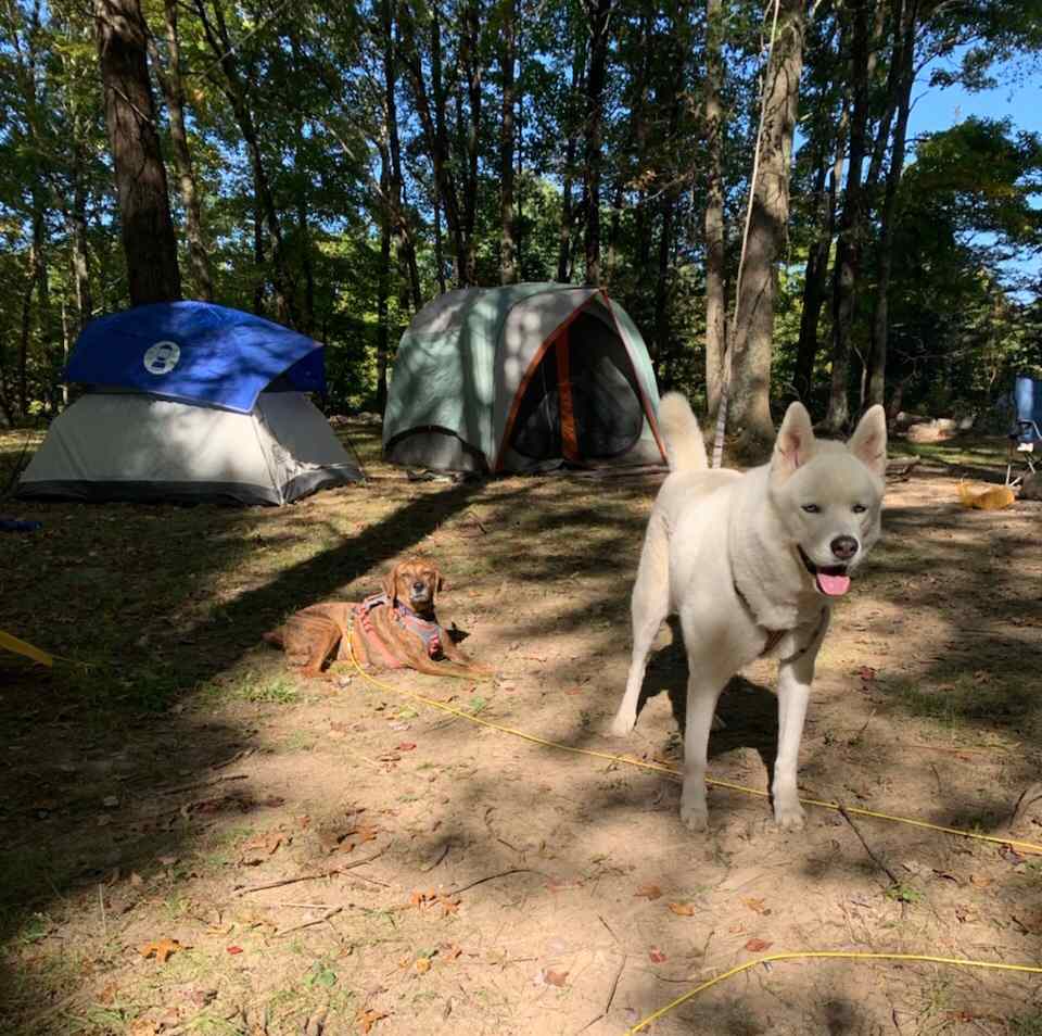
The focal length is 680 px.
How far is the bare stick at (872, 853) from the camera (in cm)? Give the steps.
Endpoints: (837, 807), (896, 887)
Actual size ≈ 37.3 cm
Size in pixels = √((896 - 837)² + (887 - 807)²) = 99 px
Distance from the camera = focal length × actual size / size in pixels = 680 × 37.3 / 99 = 256.2 cm
